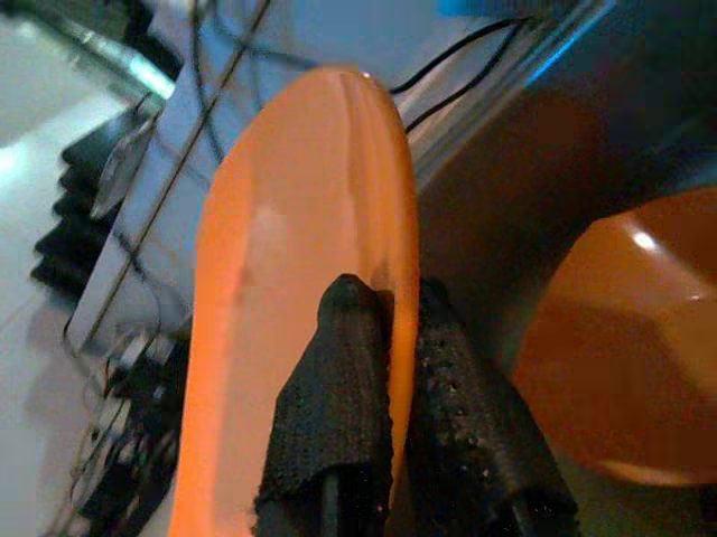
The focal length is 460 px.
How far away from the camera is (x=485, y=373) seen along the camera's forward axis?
0.065 m

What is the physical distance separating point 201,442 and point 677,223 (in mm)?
329

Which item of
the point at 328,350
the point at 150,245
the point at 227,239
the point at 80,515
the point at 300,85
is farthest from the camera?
the point at 150,245

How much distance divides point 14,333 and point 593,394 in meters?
0.935

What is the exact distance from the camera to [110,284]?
704 millimetres

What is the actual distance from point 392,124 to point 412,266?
3.4cm

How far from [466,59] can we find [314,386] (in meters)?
0.410

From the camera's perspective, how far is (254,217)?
22.3cm

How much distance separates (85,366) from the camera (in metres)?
0.837

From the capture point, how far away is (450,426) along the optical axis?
0.061 m

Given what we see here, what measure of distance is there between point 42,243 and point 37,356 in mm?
218

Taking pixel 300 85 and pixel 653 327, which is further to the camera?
pixel 653 327

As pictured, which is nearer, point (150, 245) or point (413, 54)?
point (413, 54)

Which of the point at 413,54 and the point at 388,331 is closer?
the point at 388,331

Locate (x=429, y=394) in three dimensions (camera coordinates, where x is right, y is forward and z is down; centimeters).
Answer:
(1.0, 6.5, 1.9)

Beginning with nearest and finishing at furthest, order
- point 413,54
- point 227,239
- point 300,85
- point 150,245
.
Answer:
point 300,85, point 227,239, point 413,54, point 150,245

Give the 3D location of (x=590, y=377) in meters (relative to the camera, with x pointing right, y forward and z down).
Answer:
(0.163, 0.313, 0.079)

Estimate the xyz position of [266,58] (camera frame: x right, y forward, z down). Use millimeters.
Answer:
(-89, 428, -198)

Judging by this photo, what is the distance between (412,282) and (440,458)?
0.093ft

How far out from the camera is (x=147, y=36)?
49.3 cm

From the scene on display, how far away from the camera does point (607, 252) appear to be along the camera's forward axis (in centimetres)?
33.9

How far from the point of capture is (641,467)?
229mm

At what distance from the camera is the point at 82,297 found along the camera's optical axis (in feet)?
2.415
